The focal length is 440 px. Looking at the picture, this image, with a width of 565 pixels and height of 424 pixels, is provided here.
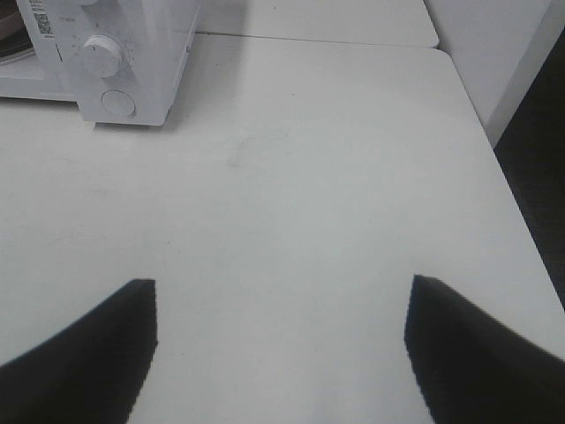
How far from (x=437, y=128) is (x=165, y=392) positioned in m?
0.439

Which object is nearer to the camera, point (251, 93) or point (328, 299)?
point (328, 299)

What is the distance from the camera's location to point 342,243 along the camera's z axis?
43.8cm

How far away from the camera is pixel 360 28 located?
2.393ft

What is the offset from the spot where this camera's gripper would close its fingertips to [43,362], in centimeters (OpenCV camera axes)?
(-4.1, -0.3, -4.4)

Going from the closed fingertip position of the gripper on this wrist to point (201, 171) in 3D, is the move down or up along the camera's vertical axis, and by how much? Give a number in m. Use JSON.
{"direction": "up", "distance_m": 0.057}

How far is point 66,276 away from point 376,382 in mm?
282

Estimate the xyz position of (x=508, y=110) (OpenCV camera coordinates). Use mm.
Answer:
(282, -104, 554)

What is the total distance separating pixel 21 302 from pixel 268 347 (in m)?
0.215

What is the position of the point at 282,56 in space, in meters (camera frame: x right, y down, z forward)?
(-0.001, -0.205, 0.660)

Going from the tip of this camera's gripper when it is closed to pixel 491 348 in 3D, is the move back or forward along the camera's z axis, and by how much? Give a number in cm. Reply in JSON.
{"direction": "back", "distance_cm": 3.9}

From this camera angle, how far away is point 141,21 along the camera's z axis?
42.2cm

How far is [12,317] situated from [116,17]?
0.925 feet

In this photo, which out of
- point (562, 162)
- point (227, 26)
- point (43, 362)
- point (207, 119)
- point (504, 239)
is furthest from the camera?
point (562, 162)

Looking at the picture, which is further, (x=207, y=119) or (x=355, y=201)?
(x=207, y=119)

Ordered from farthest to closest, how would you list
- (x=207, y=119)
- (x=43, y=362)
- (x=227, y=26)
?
(x=227, y=26)
(x=207, y=119)
(x=43, y=362)

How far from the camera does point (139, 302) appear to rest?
0.341 feet

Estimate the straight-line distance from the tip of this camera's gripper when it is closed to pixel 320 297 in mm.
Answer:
285

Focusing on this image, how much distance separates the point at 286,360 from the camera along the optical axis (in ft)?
1.174

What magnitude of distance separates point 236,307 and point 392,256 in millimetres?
159

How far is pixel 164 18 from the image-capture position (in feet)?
1.600

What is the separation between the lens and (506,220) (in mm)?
472

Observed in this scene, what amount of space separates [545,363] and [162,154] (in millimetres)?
476

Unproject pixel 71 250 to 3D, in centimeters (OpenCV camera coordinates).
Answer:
(-19.8, 5.2, 41.7)

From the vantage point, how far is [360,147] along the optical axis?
537mm

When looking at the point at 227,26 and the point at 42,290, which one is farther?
the point at 227,26

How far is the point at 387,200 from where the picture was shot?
48.1cm
